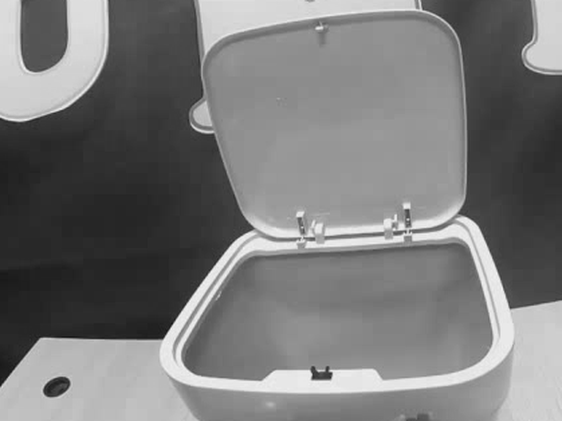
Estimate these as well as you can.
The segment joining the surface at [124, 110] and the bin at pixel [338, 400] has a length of 0.516 metres.
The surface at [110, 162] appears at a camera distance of 0.582 metres.
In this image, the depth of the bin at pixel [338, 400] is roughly 0.183 metres.
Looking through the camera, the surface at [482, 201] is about 0.557 metres away.
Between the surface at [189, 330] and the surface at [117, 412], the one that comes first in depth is the surface at [189, 330].
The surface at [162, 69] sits 0.534 metres from the camera.
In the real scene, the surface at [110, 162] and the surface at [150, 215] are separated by 0.104 metres, point to point.
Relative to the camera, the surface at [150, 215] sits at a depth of 0.602 metres.
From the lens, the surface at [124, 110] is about 0.557 metres away.
